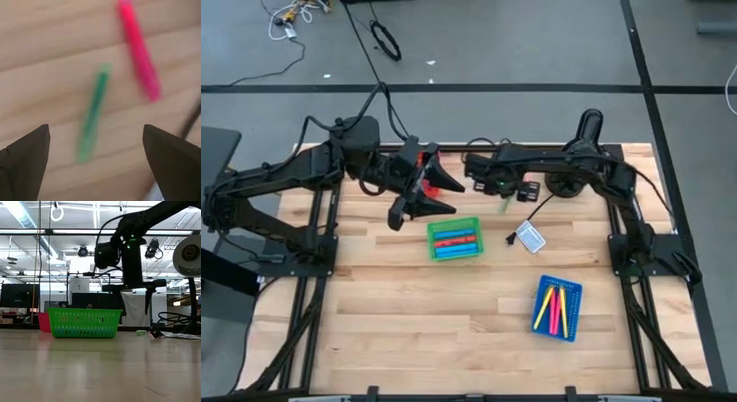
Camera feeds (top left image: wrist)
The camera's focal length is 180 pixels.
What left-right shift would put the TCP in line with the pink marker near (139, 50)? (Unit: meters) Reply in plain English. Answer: With respect to the gripper tips, the lateral displacement of the pink marker near (139, 50) is 0.039 m right.
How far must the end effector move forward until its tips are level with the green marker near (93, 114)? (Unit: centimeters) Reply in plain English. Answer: The along-axis distance from the fingertips to the green marker near (93, 114) works out to 4.8 cm.
